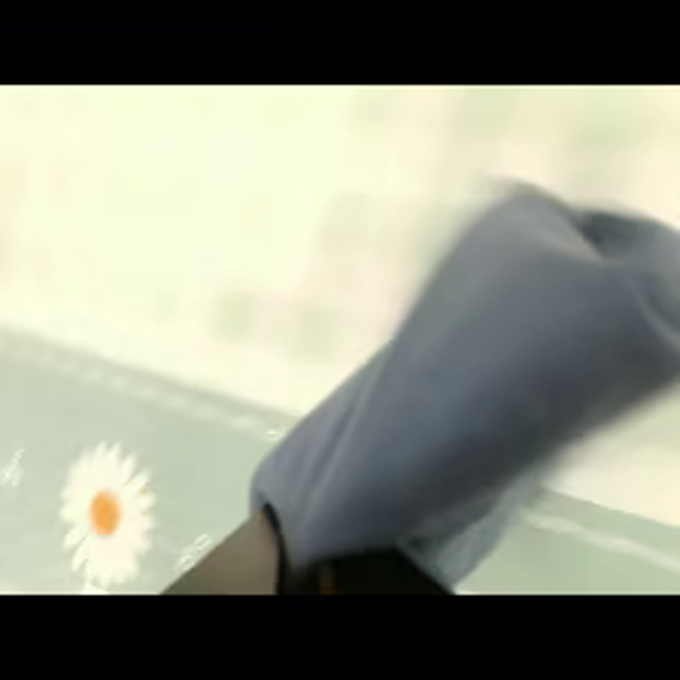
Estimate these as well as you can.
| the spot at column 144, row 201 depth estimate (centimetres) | 60.2 |
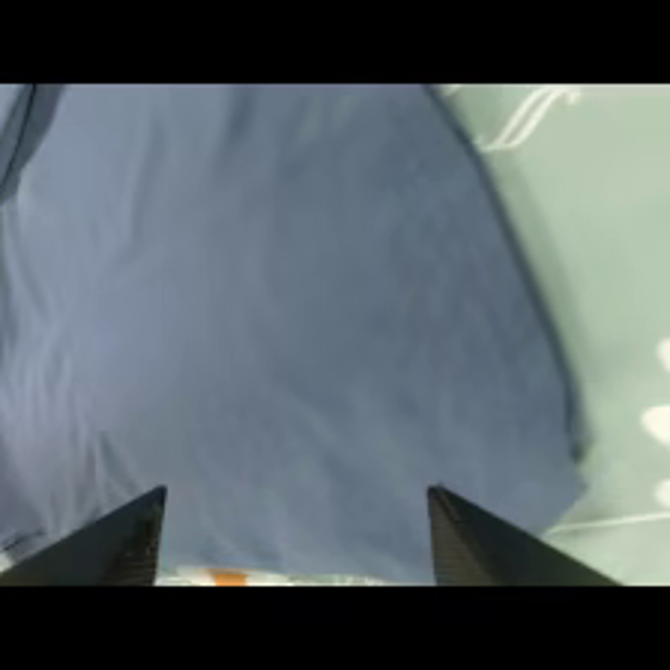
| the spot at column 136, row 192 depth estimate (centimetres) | 33.7 |
